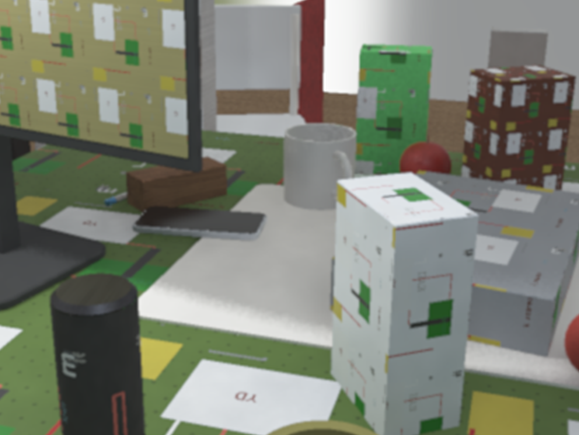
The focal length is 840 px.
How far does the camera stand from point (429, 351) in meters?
0.58

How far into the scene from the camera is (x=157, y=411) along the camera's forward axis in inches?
24.66

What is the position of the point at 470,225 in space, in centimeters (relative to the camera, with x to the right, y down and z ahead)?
(11.9, 0.5, 55.6)

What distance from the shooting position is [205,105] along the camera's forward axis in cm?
231.3

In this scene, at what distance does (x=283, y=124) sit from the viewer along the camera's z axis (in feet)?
9.54

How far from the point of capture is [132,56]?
69.3 cm

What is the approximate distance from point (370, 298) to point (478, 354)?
6.55 inches

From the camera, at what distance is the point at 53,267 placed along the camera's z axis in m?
0.84

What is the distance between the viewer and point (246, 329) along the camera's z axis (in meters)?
0.74

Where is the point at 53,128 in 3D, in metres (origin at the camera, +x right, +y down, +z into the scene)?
(-0.215, -0.081, 0.761)

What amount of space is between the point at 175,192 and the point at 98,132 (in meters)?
0.29

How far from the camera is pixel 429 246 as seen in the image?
1.807 ft

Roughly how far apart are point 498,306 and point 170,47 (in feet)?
1.13

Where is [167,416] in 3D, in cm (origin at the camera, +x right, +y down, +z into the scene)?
(-9.0, 14.6, 62.2)

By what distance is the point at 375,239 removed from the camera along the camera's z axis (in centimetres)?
56.9
